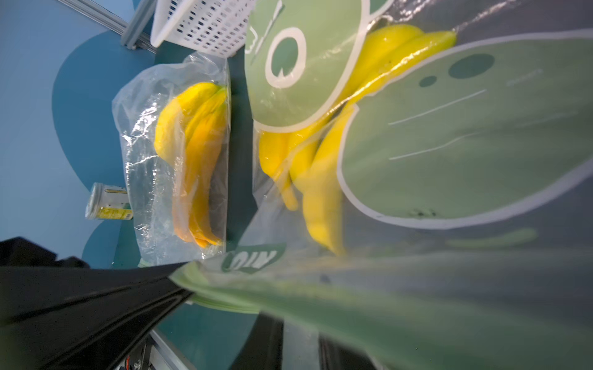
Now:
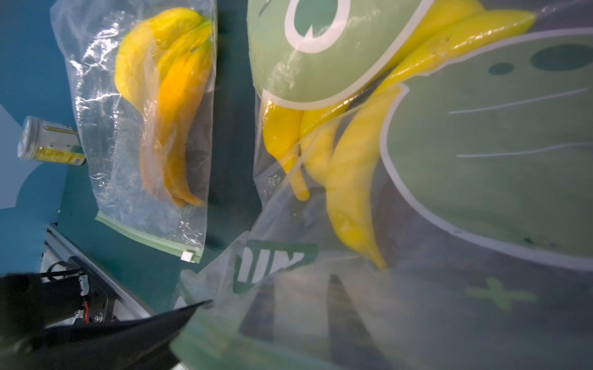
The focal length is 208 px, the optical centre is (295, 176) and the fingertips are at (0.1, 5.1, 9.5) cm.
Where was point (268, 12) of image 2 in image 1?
[256, 62]
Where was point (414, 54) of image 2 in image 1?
[368, 77]
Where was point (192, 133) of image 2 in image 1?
[211, 180]
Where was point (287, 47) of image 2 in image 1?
[268, 86]
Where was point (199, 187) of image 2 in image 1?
[218, 226]
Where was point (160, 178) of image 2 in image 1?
[186, 222]
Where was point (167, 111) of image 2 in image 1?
[191, 164]
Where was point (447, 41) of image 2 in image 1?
[389, 63]
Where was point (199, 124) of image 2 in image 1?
[217, 171]
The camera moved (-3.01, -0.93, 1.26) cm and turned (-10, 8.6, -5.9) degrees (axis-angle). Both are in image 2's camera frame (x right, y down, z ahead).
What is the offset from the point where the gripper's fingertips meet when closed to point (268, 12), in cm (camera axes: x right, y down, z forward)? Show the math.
Match in image 1: (256, 62)
Lens distortion: small
With the camera's turn undone = (256, 62) rotated by (10, -8.6, 5.9) degrees = (231, -3)
Shift in x = 231 - 268 = -37 px
Pixels from centre = 231 - 295 = -64 px
Depth = (focal length * move right - pixels from centre * move ahead) / shift = (208 * (-3.01) - (-64) * 1.26) / (-37) = (-626.08 - (-80.64)) / (-37) = -545.44 / (-37) = 14.7 cm
Right of the camera: about -1.9 cm
Down from the camera: about -10.8 cm
From the fingertips = (right, down, depth) - fingertips = (-1.9, -10.8, 14.7) - (0.1, 5.1, 9.5) = (-2.0, -15.9, 5.2) cm
If I closed now, would that point be between the fingertips? no
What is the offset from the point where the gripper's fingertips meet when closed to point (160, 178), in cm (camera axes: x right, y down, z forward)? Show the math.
Match in image 1: (186, 222)
Lens distortion: small
With the camera's turn undone = (186, 222) rotated by (10, -8.6, 5.9) degrees = (142, 174)
Shift in x = 142 - 160 = -18 px
Pixels from centre = 142 - 295 = -153 px
Depth = (focal length * move right - pixels from centre * move ahead) / shift = (208 * (-3.01) - (-153) * 1.26) / (-18) = (-626.08 - (-192.78)) / (-18) = -433.3 / (-18) = 24.1 cm
Right of the camera = (x - centre x) * depth / focal length = (160 - 295) * 24.1 / 208 = -15.6 cm
Down from the camera = (y - centre y) * depth / focal length = (178 - 176) * 24.1 / 208 = 0.2 cm
From the fingertips = (right, down, depth) - fingertips = (-15.6, 0.2, 24.1) - (0.1, 5.1, 9.5) = (-15.7, -4.9, 14.6) cm
If I closed now, would that point be between the fingertips? no
